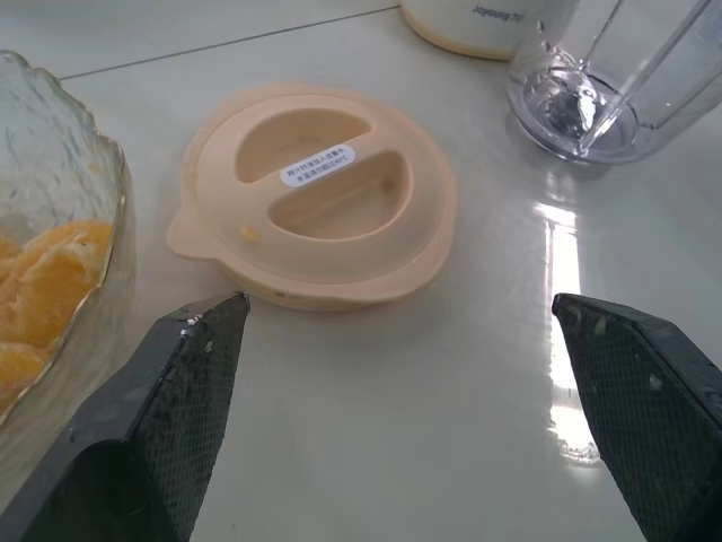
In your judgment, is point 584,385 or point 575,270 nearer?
point 584,385

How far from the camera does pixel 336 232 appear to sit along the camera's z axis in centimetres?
20.7

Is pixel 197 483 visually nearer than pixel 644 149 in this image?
Yes

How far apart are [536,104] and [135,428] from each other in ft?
1.016

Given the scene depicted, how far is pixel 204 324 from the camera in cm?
7.6

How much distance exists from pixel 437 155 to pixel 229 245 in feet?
0.389

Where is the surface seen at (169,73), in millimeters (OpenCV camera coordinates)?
(-114, -122, 267)

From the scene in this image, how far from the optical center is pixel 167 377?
0.063 m

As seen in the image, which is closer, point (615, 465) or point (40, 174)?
point (615, 465)

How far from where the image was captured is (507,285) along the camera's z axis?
0.223 metres

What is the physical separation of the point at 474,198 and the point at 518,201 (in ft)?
0.088

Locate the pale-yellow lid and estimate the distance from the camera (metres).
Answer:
(316,209), 0.205 metres

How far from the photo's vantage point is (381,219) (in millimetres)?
212

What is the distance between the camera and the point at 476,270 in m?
0.224

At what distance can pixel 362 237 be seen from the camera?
190 mm

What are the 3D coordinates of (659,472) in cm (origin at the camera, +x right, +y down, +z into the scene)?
(4.6, 3.0, 6.7)

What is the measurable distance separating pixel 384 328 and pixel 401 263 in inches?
1.18

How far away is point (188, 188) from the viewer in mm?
195
